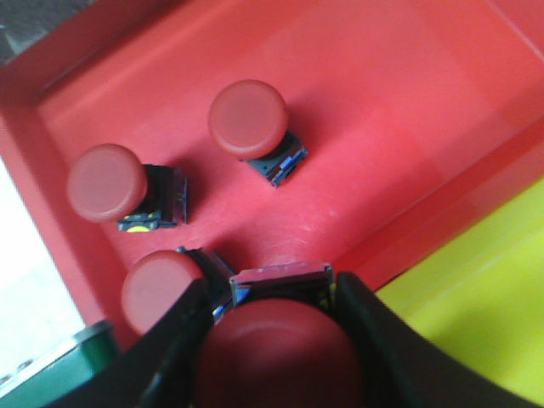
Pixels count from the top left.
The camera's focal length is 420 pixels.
Q: Would the red button at x=248, y=118 go between two walls 3.1 inches apart? (yes/no)
A: yes
Q: Estimate how far the red button at x=248, y=118 lies from the red plastic tray at x=414, y=97 in the physical scene. No need to be exact. Reply in plain English.
A: Looks like 5 inches.
Q: Which has the lower depth value, the red button at x=248, y=118 or the red plastic tray at x=414, y=97? Reply in plain English.
A: The red button, it seems.
